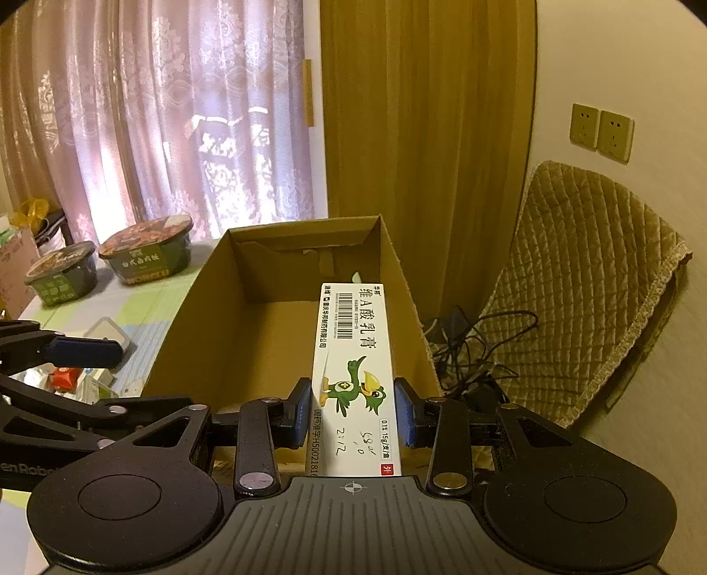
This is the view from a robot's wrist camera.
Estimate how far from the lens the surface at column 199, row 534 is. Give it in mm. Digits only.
39
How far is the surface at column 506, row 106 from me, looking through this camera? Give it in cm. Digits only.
59.9
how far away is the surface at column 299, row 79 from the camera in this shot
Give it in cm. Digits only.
114.0
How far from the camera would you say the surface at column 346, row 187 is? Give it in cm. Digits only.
67.2
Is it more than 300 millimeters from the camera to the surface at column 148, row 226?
yes
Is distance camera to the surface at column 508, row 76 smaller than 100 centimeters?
yes
